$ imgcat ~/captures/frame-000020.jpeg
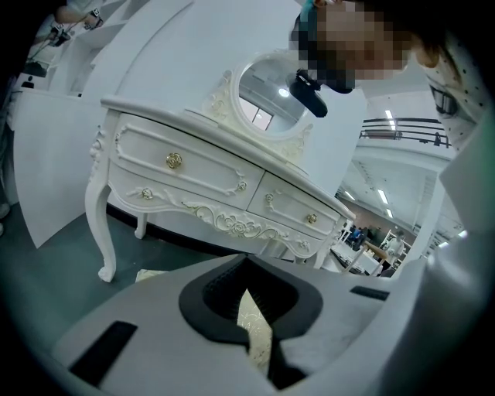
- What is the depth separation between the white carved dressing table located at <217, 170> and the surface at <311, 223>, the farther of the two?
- Roughly 8.4 centimeters
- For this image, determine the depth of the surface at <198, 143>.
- Roughly 22.0 centimeters
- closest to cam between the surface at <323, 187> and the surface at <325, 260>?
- The surface at <325, 260>
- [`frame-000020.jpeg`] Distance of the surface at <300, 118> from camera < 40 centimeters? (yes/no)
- No
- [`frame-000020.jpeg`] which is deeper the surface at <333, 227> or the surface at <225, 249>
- The surface at <225, 249>
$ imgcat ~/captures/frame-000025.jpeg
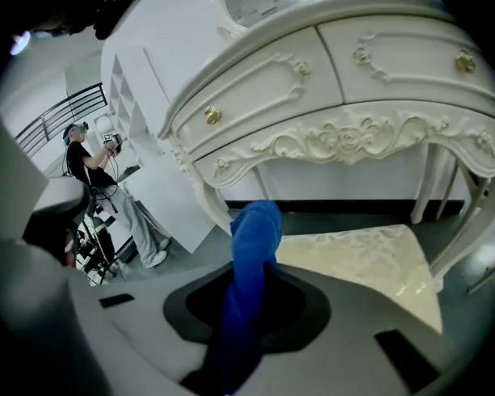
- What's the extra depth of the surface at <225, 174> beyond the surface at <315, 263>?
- Roughly 13.9 centimeters
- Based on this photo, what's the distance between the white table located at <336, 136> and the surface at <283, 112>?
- Roughly 8.7 centimeters
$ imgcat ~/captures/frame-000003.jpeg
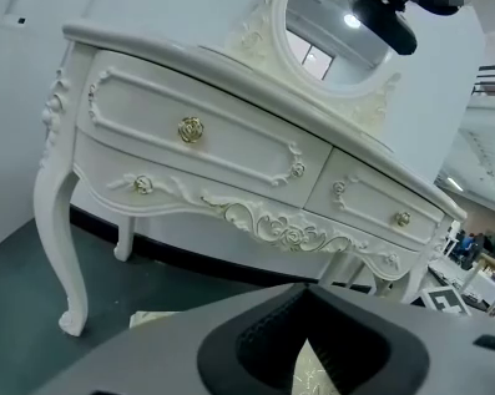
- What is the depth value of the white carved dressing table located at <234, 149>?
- Roughly 26.4 centimeters
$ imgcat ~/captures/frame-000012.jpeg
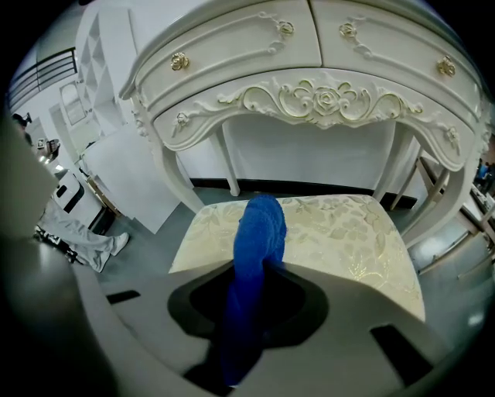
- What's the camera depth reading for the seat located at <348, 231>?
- Roughly 11.4 centimeters
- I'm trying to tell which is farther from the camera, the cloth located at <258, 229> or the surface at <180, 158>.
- The surface at <180, 158>
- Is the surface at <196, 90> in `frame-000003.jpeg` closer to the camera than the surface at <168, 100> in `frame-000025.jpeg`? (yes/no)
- Yes
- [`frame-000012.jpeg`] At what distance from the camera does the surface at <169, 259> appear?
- Roughly 61.4 centimeters
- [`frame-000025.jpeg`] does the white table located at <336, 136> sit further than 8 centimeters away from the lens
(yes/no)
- Yes
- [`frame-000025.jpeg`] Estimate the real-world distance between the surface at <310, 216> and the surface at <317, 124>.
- Roughly 70.3 centimeters
